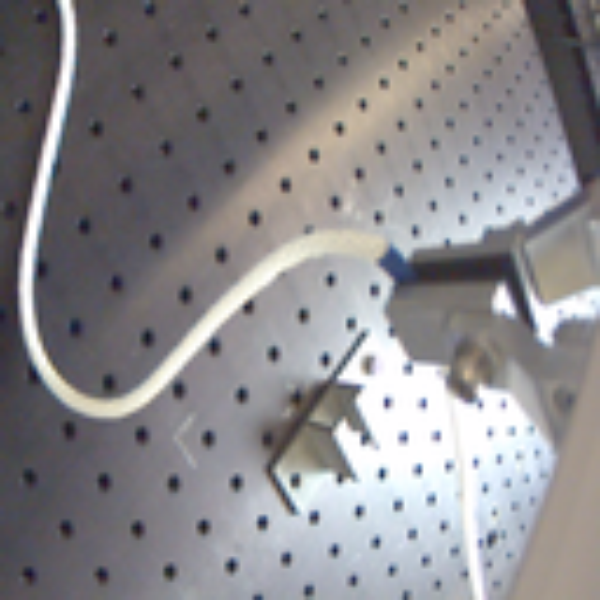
> Distance from the point at [241, 91] to the point at [166, 311]? [cm] Use a full sentence.
The point at [241, 91] lies at a distance from the point at [166, 311] of about 9.8 cm.
> What is the Euclidean distance between the point at [583, 307] and the point at [161, 124]? [cm] Use a full sentence.
The point at [583, 307] and the point at [161, 124] are 43.4 cm apart.
> At what distance from the camera does the point at [241, 91] appear? [cm] Use a full sentence.
The distance from the camera to the point at [241, 91] comes out to 25.5 cm.
> Please tell me the depth of the point at [124, 213] as seen from the camera. [cm] Use a full sentence.
Measured from the camera, the point at [124, 213] is 22.1 cm away.
> What depth would a depth sensor at the camera report for the point at [583, 307]? [cm] Use a full sentence.
The camera is separated from the point at [583, 307] by 46.0 cm.
> How far away does the point at [386, 227] sit from the point where this was shot? [cm] Use a full sentence.
The z-distance from the camera to the point at [386, 227] is 31.1 cm.
> If you stretched a string from the point at [386, 227] straight to the point at [124, 213], how long would it be? [cm] Use a full sentence.
The distance separating the point at [386, 227] and the point at [124, 213] is roughly 16.4 cm.
